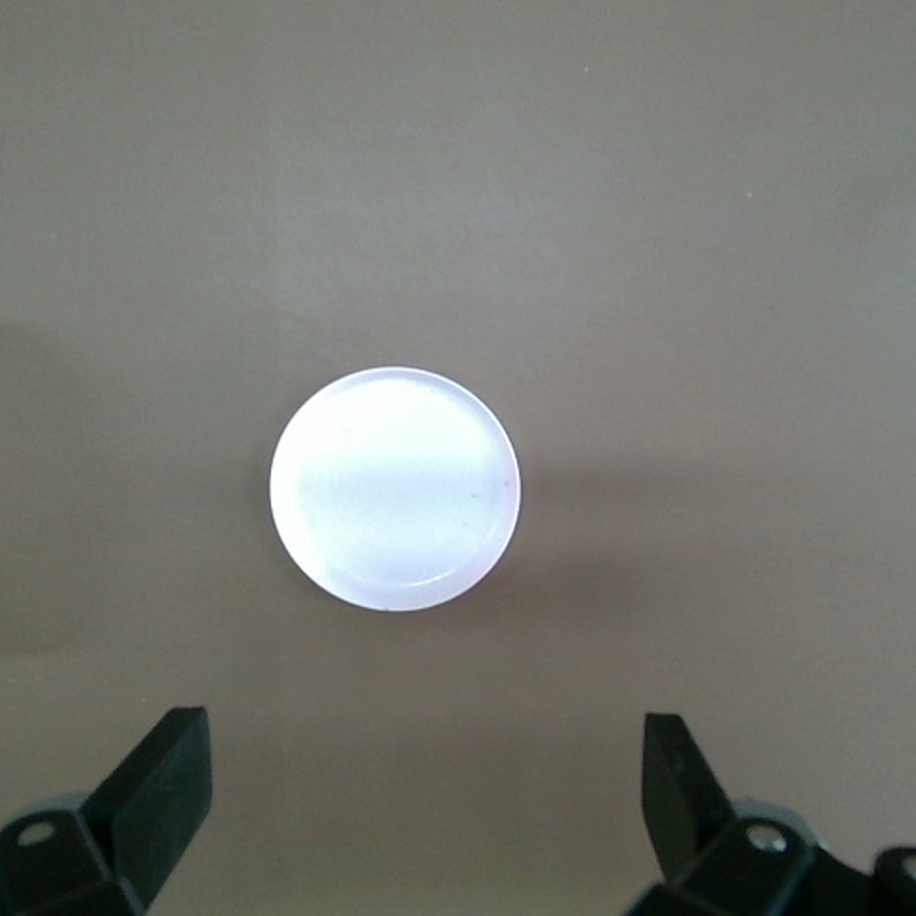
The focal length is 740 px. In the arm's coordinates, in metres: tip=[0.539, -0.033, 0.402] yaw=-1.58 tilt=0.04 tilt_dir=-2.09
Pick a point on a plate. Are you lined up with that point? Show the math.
Plate: pixel (394, 472)
Spot straight below the gripper: (443, 468)
Offset right in the image ≈ -0.037 m
Offset up in the image ≈ -0.002 m
Image right, in the arm's axes = (cos(yaw), sin(yaw)) = (cos(-1.58), sin(-1.58)) = (-0.009, -1.000)
Image up, in the arm's axes = (-sin(yaw), cos(yaw)) = (1.000, -0.009)
Move = offset right * image right + offset up * image up = -0.037 * (-0.009, -1.000) + (-0.002) * (1.000, -0.009) = (-0.002, 0.037) m
Goal = tip + move = (0.539, -0.033) + (-0.002, 0.037) = (0.537, 0.004) m
Length of the move = sqrt((-0.002)^2 + 0.037^2) = 0.037 m
Lined up (within 0.02 m)? 0.037 >= 0.02, so no
